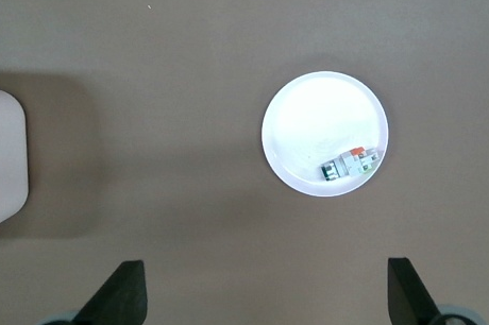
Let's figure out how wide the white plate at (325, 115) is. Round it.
18 cm
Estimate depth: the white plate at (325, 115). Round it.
61 cm
